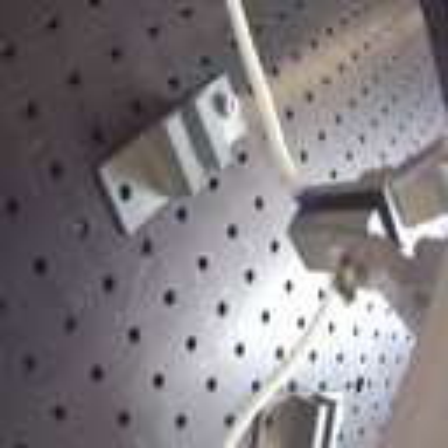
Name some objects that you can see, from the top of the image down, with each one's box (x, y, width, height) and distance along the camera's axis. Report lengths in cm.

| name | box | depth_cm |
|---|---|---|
| silver metal bracket | [98, 74, 147, 160] | 16.9 |
| metal screw | [220, 94, 22, 25] | 21.0 |
| silver metal bracket | [256, 392, 87, 56] | 23.0 |

